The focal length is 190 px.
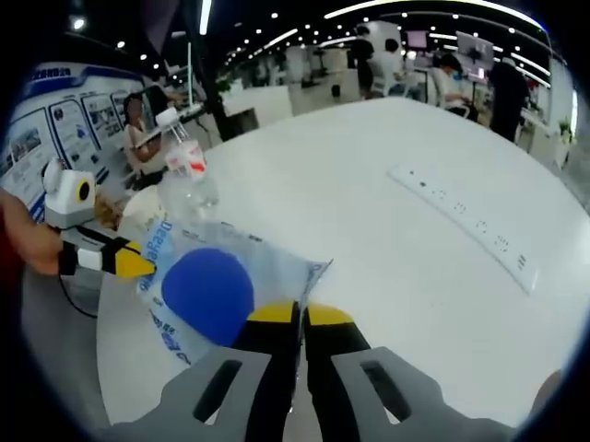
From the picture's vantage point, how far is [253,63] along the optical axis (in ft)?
11.025

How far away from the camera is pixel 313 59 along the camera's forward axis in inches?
142.56

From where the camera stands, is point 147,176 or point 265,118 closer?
point 147,176

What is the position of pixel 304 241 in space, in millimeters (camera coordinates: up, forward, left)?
(-28, 223, -6)

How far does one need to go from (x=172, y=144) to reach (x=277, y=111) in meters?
1.844

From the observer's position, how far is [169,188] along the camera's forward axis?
16.43 inches

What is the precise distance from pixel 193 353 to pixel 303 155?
371 millimetres

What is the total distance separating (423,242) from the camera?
0.613ft

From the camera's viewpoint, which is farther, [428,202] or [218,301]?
[428,202]

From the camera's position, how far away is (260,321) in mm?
83

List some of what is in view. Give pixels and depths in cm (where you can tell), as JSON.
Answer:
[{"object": "bottle", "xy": [187, 170], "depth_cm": 24.9}, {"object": "white power strip", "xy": [468, 226]}]

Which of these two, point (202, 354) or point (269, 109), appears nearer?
point (202, 354)

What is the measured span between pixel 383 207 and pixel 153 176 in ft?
2.004

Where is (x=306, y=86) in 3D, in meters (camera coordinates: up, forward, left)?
(3.278, 4.104, -0.182)

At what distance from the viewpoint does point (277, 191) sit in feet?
1.002

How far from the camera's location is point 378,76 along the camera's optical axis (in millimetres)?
2069

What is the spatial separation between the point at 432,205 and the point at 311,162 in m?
0.225

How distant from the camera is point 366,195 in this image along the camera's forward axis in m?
0.260
